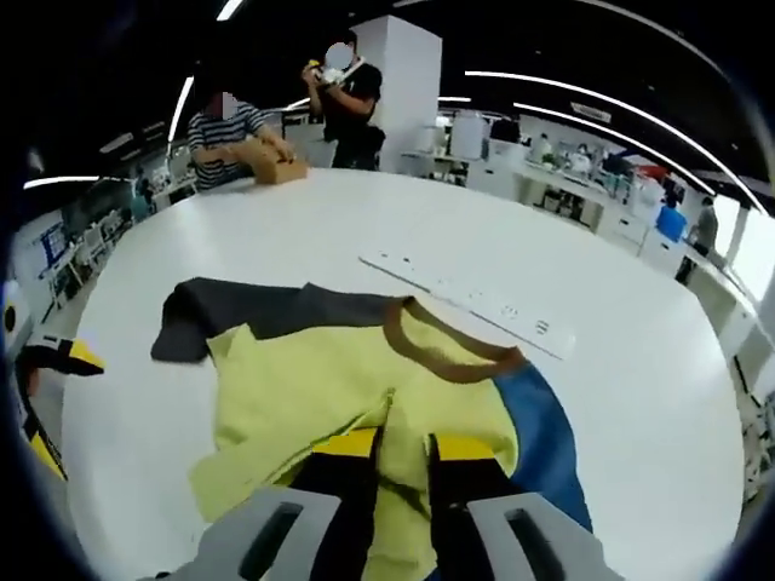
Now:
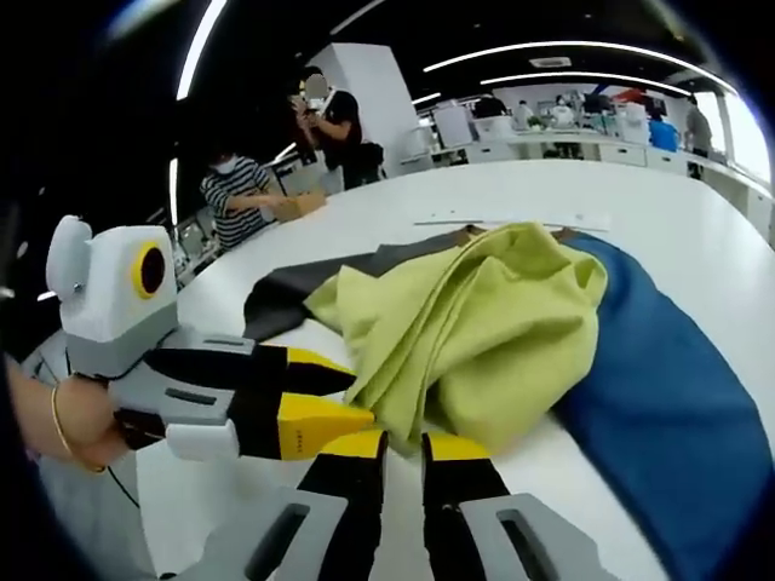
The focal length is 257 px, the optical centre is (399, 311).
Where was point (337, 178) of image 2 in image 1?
[328, 152]
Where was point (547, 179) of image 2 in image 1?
[533, 246]
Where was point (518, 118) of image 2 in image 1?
[535, 149]
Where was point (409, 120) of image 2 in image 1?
[428, 114]
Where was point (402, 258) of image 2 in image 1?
[322, 318]
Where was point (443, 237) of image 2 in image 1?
[377, 302]
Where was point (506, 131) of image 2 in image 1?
[517, 160]
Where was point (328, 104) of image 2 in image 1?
[350, 74]
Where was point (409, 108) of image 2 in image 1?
[434, 102]
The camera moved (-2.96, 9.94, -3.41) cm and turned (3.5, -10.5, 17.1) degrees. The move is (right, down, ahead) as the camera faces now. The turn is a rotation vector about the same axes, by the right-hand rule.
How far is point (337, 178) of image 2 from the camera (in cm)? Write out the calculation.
Match in image 1: (328, 152)
Lens distortion: too large to triangulate
Estimated depth ≈ 130.0 cm
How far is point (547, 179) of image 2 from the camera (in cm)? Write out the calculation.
Match in image 1: (533, 246)
Lens distortion: too large to triangulate
Estimated depth ≈ 42.9 cm
